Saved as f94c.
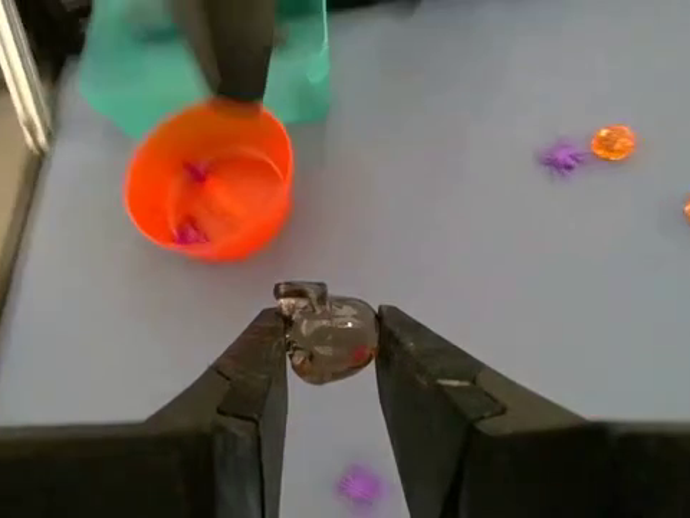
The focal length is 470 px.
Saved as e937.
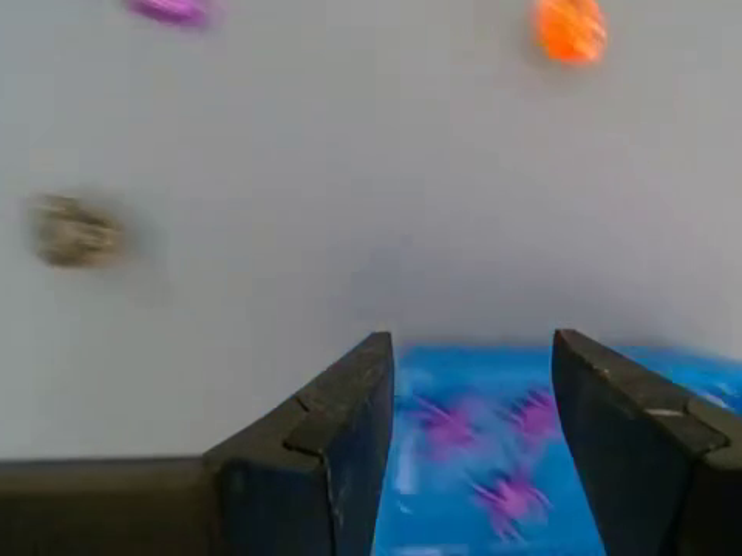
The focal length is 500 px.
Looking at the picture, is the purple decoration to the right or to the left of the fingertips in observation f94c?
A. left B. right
B. right

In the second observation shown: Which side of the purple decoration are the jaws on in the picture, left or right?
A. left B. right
A. left

